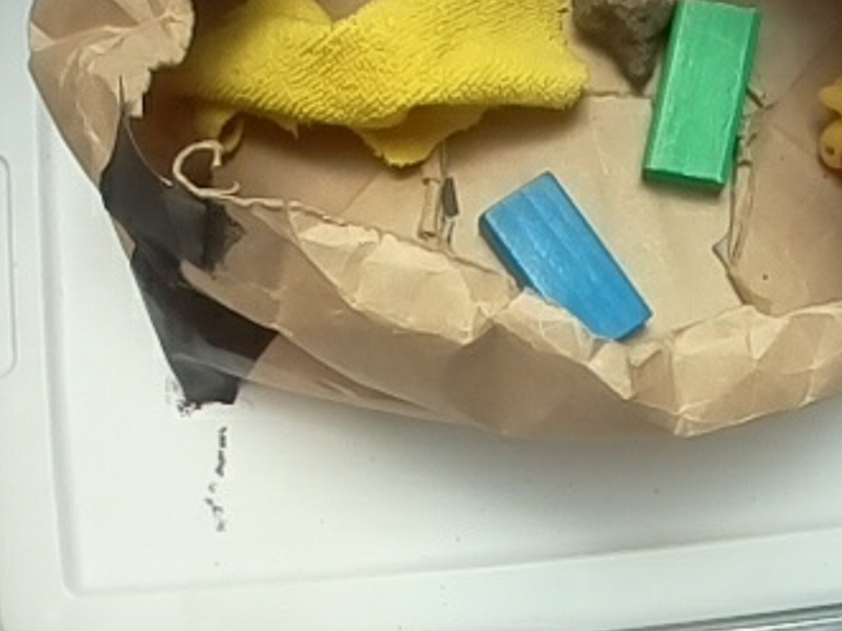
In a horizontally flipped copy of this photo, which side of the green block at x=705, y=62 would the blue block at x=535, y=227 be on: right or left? Right.
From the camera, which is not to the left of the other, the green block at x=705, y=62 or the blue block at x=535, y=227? The green block.
